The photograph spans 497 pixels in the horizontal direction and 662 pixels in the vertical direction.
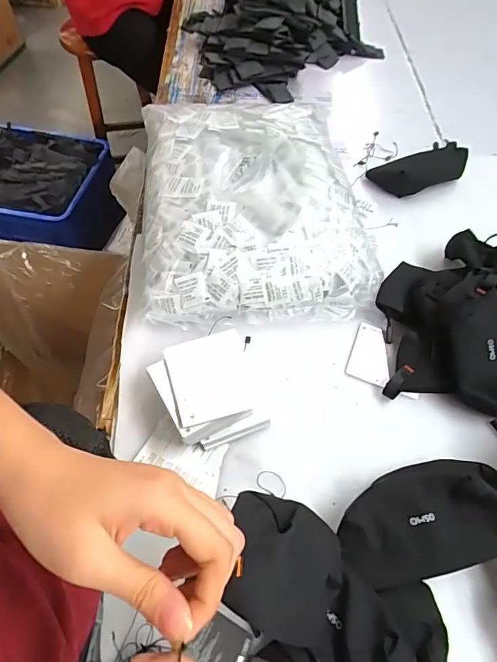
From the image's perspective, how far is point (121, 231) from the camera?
1431 millimetres

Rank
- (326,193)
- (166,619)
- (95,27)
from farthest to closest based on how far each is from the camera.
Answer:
1. (95,27)
2. (326,193)
3. (166,619)

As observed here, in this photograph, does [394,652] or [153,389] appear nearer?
[394,652]

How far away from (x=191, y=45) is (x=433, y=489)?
45.47 inches

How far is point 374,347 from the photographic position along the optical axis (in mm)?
601

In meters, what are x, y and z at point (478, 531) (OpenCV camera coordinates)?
(0.241, 0.210, 0.431)

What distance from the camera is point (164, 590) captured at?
195 mm

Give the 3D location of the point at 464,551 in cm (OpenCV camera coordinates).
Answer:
(22.5, 22.9, 42.7)

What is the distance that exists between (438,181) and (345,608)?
0.75m

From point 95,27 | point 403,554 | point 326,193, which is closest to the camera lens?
point 403,554

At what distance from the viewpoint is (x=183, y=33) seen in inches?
42.73

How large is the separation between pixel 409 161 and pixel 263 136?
33.1 cm

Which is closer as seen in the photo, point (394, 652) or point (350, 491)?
point (394, 652)

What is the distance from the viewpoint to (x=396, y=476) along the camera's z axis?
1.538 feet

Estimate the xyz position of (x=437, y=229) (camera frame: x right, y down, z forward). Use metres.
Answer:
(0.357, -0.192, 0.775)

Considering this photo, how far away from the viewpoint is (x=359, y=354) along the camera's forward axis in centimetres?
59.2

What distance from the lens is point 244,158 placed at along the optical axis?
67.9 centimetres

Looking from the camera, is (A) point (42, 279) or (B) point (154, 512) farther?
(A) point (42, 279)

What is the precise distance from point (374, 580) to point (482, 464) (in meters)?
0.19

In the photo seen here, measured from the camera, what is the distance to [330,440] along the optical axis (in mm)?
533

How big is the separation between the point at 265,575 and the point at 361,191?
2.318 ft

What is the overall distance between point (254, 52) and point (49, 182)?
2.676ft

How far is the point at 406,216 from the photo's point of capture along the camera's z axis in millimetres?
762
